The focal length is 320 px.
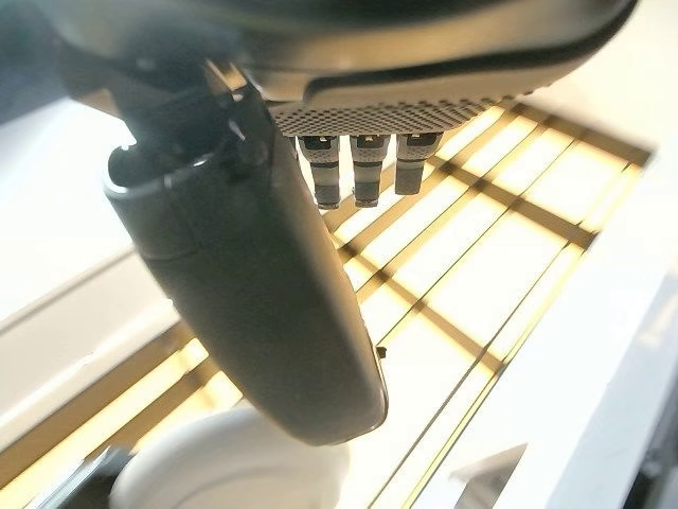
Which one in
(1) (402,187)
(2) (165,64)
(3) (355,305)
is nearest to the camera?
(2) (165,64)

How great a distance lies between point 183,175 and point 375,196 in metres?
0.16

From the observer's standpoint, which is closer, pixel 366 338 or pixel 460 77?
pixel 460 77

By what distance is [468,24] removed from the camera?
0.149 ft

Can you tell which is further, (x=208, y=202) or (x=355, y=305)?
(x=355, y=305)

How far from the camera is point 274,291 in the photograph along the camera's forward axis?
6.1cm

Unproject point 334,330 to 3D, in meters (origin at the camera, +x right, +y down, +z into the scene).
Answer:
(-0.001, 0.015, 0.070)

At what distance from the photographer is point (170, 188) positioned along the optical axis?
0.05 meters

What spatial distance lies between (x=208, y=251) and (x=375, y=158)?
0.13 meters

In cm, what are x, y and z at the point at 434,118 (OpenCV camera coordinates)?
(2.3, -3.4, 7.5)

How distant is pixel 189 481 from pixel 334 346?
0.718 ft

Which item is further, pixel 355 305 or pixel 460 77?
pixel 355 305

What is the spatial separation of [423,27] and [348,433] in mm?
90

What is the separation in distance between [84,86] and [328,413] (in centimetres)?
8.0

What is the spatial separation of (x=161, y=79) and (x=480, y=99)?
58mm

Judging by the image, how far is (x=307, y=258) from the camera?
6.1cm

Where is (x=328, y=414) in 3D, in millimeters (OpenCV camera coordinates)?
(-3, 39, 81)

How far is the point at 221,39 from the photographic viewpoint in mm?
46

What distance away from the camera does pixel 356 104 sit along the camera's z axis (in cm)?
6.5

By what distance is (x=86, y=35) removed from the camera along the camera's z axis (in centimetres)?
4.1

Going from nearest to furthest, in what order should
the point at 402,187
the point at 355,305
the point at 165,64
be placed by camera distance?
1. the point at 165,64
2. the point at 355,305
3. the point at 402,187

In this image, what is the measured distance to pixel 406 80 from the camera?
0.05 metres

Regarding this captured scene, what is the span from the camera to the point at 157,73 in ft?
0.15
